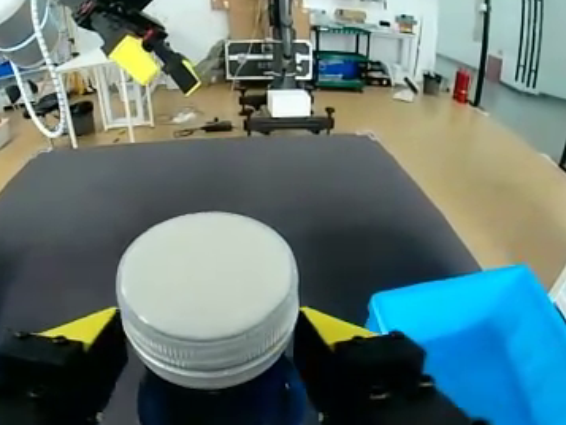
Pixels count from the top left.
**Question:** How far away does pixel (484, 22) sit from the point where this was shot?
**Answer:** 3.12 meters.

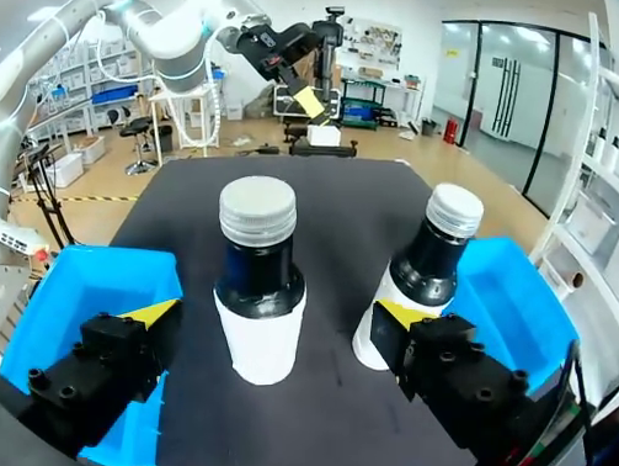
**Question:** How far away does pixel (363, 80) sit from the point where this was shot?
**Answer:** 3.53 meters.

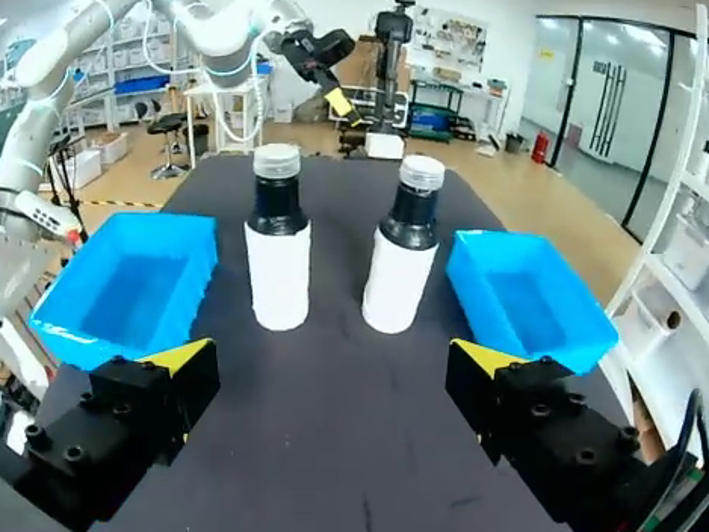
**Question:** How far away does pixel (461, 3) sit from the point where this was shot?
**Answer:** 3.18 meters.

